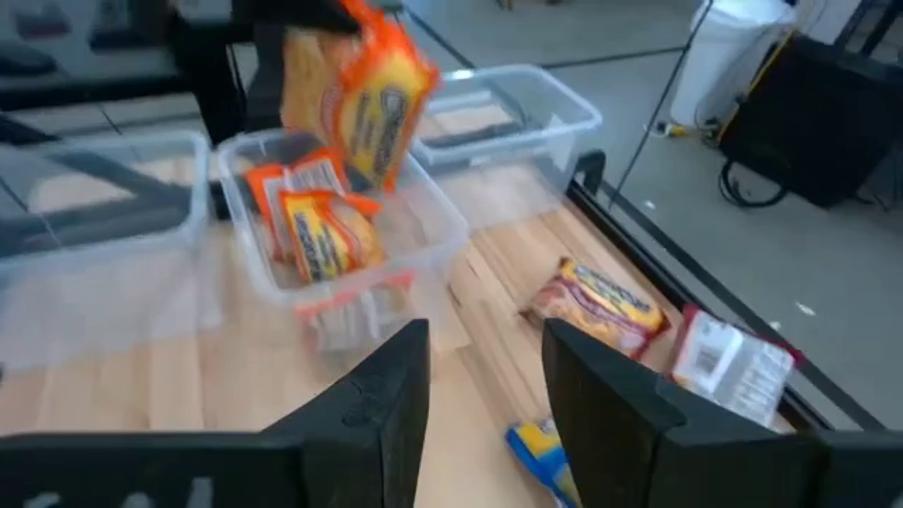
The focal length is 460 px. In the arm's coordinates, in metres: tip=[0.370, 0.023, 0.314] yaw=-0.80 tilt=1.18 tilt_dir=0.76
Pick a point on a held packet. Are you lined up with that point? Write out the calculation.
Held packet: pixel (370, 103)
Where the gripper would land if it went straight down: below the image
Gap right in the image ≈ -0.062 m
Gap up in the image ≈ 0.223 m
Image right, in the arm's axes = (cos(yaw), sin(yaw)) = (cos(-0.80), sin(-0.80)) = (0.697, -0.717)
Image up, in the arm's axes = (-sin(yaw), cos(yaw)) = (0.717, 0.697)
Move = gap right × image right + gap up × image up = -0.062 × (0.697, -0.717) + 0.223 × (0.717, 0.697) = (0.117, 0.200) m
New position = tip + move = (0.370, 0.023) + (0.117, 0.200) = (0.487, 0.223) m
Length of the move = √(0.117² + 0.200²) = 0.232 m
Lined up (within 0.02 m)? 0.232 ≥ 0.02, so no
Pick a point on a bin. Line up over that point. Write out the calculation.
Bin: pixel (439, 225)
Where the gripper would land if it went straight down: below the image
Gap right in the image ≈ -0.015 m
Gap up in the image ≈ 0.279 m
Image right, in the arm's axes = (cos(yaw), sin(yaw)) = (cos(-0.80), sin(-0.80)) = (0.697, -0.717)
Image up, in the arm's axes = (-sin(yaw), cos(yaw)) = (0.717, 0.697)
Move = gap right × image right + gap up × image up = -0.015 × (0.697, -0.717) + 0.279 × (0.717, 0.697) = (0.190, 0.205) m
New position = tip + move = (0.370, 0.023) + (0.190, 0.205) = (0.560, 0.228) m
Length of the move = √(0.190² + 0.205²) = 0.280 m
Lined up before moving (within 0.02 m)? 0.280 ≥ 0.02, so no
